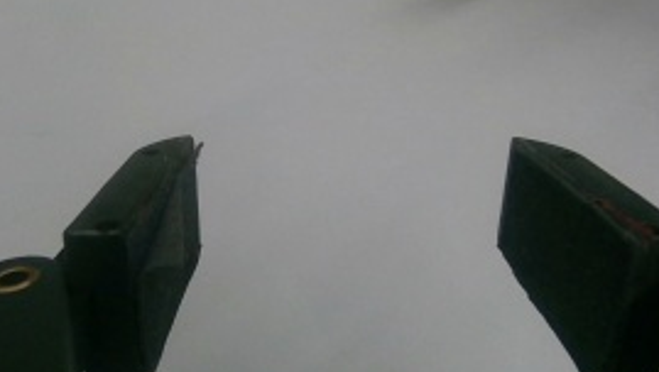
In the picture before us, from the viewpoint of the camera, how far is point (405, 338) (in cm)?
17.9

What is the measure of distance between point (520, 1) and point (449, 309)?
0.224 metres

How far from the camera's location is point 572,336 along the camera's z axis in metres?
0.085

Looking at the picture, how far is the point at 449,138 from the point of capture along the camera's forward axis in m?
0.242

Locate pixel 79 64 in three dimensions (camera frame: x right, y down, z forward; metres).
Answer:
(-0.110, -0.054, 0.226)

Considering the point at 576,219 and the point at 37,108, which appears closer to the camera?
the point at 576,219

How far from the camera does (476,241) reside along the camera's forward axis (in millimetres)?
209

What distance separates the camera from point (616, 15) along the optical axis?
1.109 ft

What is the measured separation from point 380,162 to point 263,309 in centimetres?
8.3

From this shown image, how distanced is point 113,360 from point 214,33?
21.0cm

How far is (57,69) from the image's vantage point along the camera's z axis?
0.727 ft

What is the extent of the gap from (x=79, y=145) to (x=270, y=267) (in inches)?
3.51

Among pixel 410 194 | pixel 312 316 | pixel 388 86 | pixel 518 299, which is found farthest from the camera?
pixel 388 86

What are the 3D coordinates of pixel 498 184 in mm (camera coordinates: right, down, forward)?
(71, -1, 230)

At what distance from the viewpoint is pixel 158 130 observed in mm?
212

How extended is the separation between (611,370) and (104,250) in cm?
7.1

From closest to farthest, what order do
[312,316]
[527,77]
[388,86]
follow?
1. [312,316]
2. [388,86]
3. [527,77]

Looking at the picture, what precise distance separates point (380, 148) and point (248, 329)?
0.098 metres

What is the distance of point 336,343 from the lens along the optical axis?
0.173 meters

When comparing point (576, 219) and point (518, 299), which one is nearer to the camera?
point (576, 219)

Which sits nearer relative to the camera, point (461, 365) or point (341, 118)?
point (461, 365)

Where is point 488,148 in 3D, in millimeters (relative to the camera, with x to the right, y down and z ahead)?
(71, -17, 242)

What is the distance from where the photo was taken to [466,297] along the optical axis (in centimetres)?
19.3
